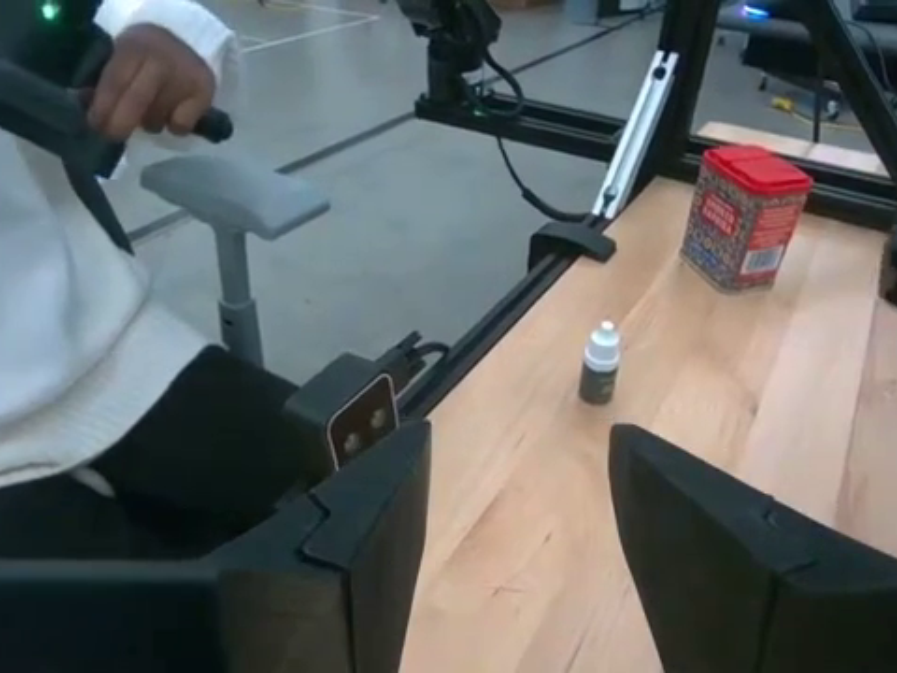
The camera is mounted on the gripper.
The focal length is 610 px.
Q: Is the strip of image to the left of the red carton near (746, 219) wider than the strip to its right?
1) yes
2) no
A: 1
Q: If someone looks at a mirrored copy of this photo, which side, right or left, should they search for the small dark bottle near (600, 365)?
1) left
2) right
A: 1
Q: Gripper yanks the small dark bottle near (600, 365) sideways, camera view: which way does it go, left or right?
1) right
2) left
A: 2
